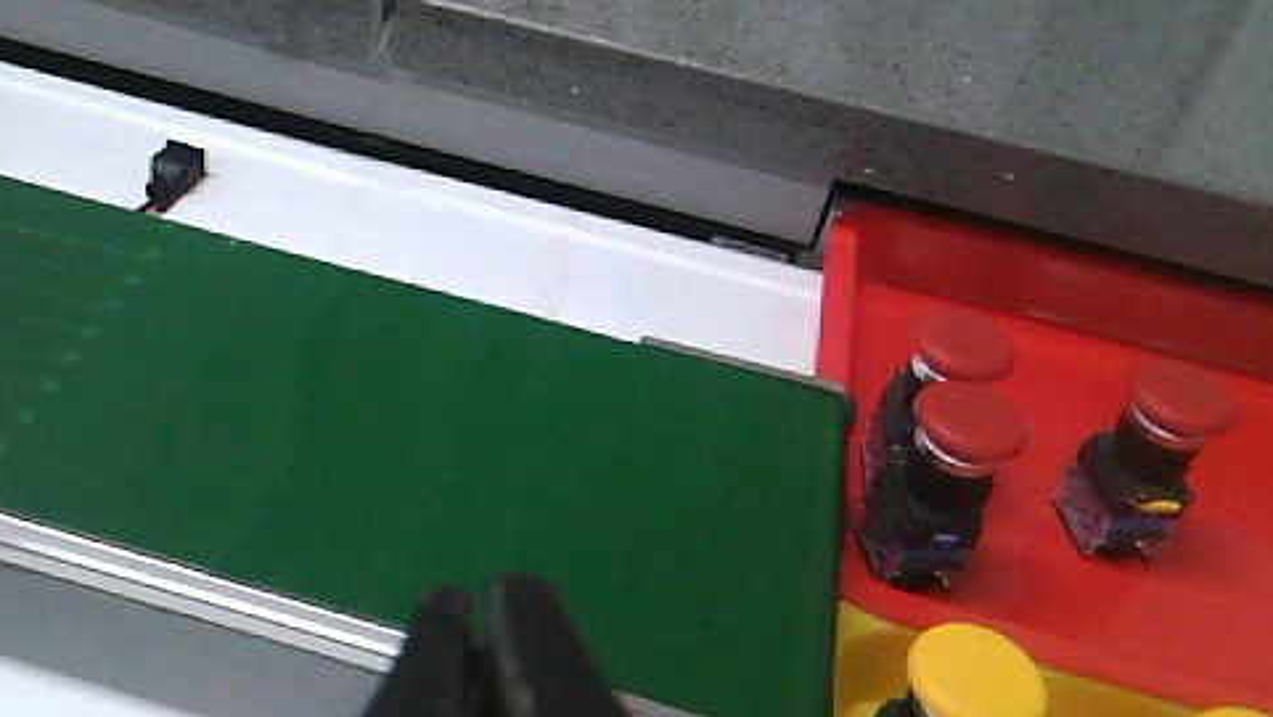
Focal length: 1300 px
Please check if the red cap at pixel (956, 345)'s width goes beyond 9 centimeters.
A) No B) Yes
A
What distance separates the red button at pixel (1181, 398) from the camera?
A) 46.6 centimeters B) 139.9 centimeters C) 26.9 centimeters D) 80.8 centimeters
A
How much distance separates the camera from the red tray at pixel (1221, 623)?
A) 48.6 centimeters B) 71.9 centimeters C) 32.8 centimeters
A
